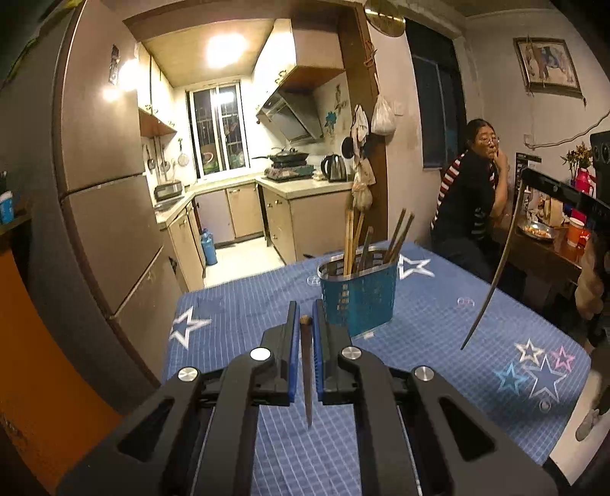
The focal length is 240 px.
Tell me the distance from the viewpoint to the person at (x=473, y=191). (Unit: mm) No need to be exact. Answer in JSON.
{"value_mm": 923}

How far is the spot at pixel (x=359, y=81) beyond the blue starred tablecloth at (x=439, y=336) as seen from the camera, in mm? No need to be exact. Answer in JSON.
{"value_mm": 812}

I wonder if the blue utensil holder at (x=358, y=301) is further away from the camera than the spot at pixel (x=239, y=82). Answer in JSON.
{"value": false}

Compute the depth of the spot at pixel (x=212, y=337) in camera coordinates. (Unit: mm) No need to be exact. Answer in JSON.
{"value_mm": 451}

